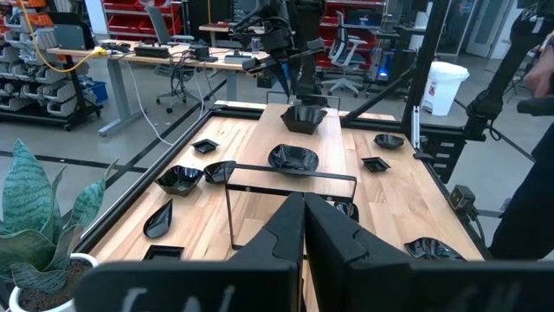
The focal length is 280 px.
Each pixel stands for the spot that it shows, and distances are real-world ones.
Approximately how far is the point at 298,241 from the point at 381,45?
177.41 inches

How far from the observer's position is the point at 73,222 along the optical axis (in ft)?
1.138

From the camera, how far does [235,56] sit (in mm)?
2239

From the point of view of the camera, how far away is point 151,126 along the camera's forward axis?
287.1cm

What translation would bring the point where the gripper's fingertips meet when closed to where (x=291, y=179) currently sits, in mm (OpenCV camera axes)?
(9, 15, 351)

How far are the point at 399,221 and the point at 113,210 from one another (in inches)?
23.66

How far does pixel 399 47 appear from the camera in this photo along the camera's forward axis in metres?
3.723

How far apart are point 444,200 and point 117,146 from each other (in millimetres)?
2626

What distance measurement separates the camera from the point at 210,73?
152.12 inches

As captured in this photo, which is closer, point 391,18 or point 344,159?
point 344,159

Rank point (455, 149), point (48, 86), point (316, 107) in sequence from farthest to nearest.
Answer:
point (48, 86) > point (455, 149) > point (316, 107)

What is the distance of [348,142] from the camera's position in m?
0.935

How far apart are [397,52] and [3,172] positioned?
4344 mm

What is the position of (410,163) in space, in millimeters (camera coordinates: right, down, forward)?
(391, 13, 834)

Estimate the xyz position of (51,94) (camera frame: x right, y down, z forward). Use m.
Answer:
(-2.103, -0.591, 2.558)

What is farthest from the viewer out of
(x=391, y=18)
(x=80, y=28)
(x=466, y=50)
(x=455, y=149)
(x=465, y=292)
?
(x=466, y=50)

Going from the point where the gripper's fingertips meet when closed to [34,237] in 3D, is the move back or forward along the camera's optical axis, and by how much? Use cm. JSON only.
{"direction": "forward", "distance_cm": 20.3}

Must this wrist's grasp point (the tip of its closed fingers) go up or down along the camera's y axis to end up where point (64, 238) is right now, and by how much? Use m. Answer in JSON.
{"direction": "down", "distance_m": 0.075}

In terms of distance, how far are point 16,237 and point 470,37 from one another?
6353 mm

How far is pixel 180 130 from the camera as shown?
2.828 meters

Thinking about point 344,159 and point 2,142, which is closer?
point 344,159

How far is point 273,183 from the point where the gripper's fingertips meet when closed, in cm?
34.4

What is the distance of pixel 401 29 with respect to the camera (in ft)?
11.669

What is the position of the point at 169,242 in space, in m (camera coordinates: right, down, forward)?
(-0.207, 0.156, 0.525)

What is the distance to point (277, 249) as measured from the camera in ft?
0.209

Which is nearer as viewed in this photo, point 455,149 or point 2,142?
point 455,149

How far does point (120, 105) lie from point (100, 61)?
158.6cm
